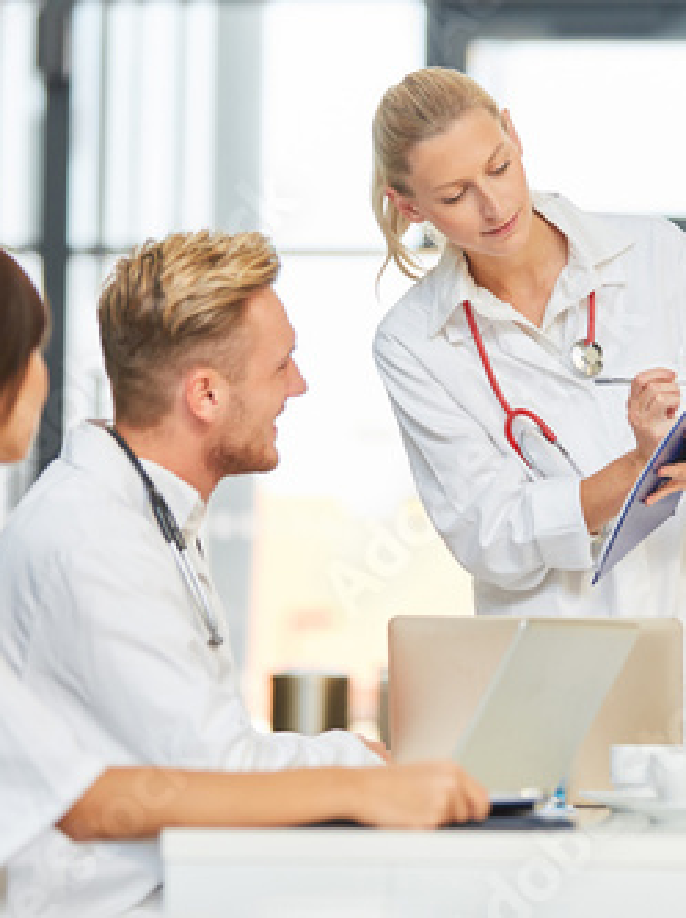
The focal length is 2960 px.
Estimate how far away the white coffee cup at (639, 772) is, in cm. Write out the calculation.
Edges: (610, 748), (680, 747)
Actual size ≈ 6.4 cm
Size in the image = √((680 − 610)² + (748 − 747)²) = 70 px
Distance from the camera = focal length × actual size ÷ size in the image = 2960 × 6.4 ÷ 70 = 270.6 cm
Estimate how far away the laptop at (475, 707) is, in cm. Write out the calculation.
Edges: (389, 705), (682, 713)
Actual size ≈ 27.4 cm
Size in the image = √((682 − 389)² + (713 − 705)²) = 293 px
Distance from the camera = focal length × actual size ÷ size in the image = 2960 × 27.4 ÷ 293 = 276.8 cm
